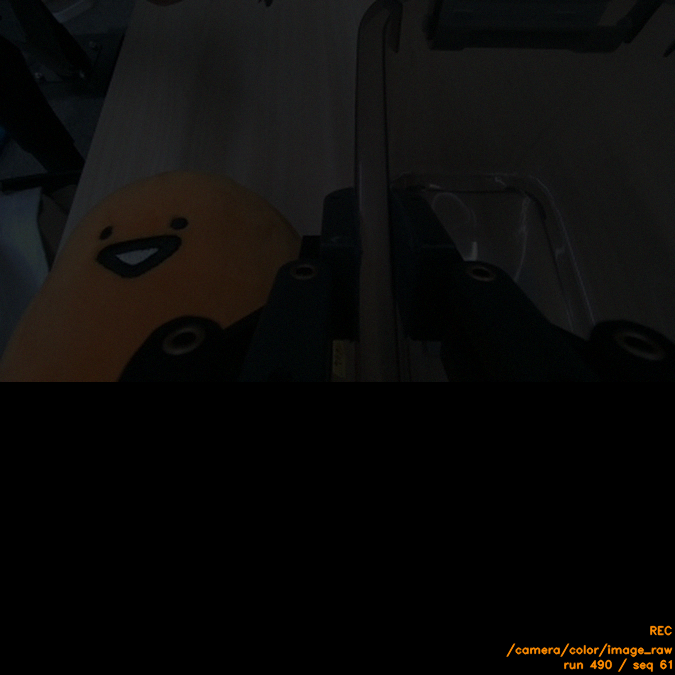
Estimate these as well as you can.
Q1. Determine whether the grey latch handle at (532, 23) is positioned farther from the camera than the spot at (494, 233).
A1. No

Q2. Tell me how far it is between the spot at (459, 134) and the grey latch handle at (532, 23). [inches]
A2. 3.1

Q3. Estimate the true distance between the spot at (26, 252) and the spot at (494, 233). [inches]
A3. 14.7

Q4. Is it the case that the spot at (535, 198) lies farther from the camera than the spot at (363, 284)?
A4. Yes

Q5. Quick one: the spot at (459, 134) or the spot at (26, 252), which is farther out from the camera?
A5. spot at (26, 252)

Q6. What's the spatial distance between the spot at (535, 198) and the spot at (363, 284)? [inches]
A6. 8.5

